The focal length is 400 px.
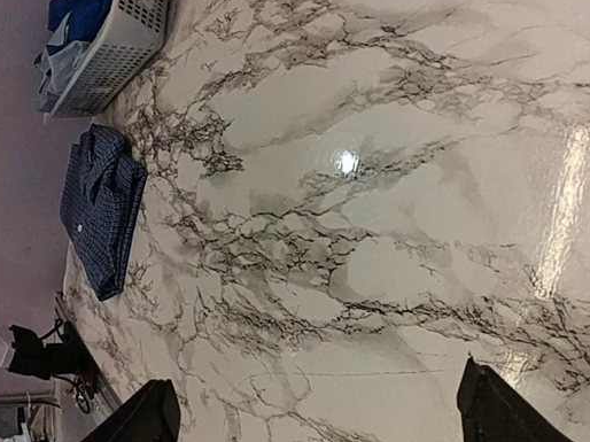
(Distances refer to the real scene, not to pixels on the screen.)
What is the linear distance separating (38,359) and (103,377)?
139 mm

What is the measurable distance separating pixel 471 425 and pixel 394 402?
0.170 meters

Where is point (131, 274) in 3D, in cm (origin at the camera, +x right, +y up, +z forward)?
(-22.4, -7.5, 51.0)

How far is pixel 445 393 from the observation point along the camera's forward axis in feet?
0.703

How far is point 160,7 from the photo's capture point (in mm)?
507

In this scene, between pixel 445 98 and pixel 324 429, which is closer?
pixel 445 98

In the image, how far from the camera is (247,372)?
33.4 cm

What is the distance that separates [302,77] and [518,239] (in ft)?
0.713

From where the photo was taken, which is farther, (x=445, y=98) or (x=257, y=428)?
(x=257, y=428)

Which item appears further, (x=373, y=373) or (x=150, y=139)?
(x=150, y=139)

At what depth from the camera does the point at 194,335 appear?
39.3cm

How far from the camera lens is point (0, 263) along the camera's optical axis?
0.693 m

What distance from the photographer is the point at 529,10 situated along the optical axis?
0.193m

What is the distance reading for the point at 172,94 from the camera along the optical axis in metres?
0.479

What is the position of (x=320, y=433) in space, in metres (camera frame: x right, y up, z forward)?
(0.019, -0.163, 0.274)

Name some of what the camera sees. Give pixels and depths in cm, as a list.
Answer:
- basket (121, 28): 43.9 cm

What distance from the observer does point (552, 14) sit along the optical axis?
18.2 cm

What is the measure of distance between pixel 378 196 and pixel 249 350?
177 millimetres
